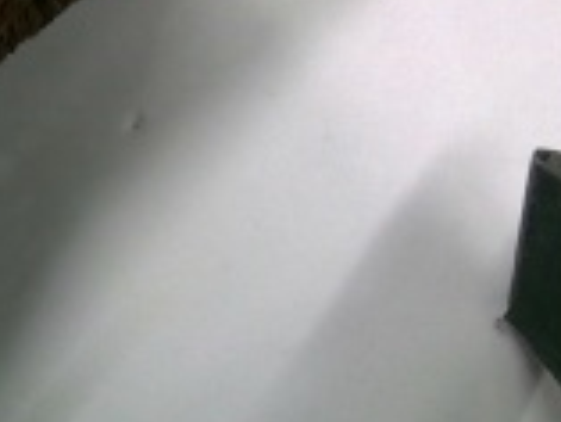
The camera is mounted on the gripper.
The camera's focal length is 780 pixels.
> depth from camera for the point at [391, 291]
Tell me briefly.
Close to 10.8 cm.
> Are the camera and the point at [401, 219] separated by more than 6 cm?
Yep
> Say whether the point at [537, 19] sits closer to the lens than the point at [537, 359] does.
Nope
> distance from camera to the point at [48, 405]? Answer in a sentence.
I'd estimate 9.5 cm.
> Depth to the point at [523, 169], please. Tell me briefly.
Roughly 11.9 cm.
